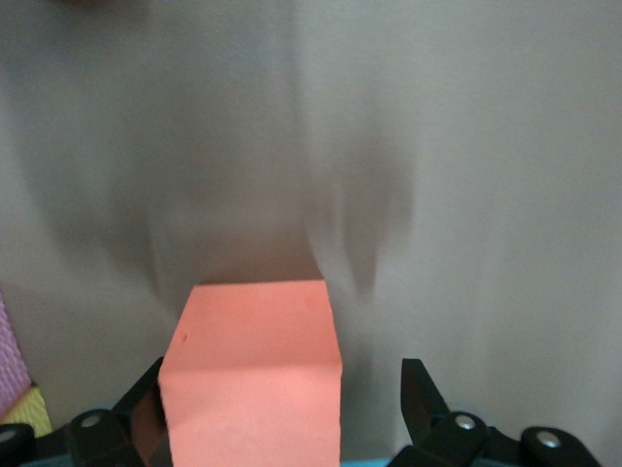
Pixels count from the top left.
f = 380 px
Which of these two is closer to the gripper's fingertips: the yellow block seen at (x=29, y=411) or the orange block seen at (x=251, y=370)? the orange block
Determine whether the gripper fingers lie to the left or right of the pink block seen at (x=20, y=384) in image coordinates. right
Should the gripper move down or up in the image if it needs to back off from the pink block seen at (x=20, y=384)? up
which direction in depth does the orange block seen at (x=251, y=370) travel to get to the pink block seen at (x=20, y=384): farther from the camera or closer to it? farther
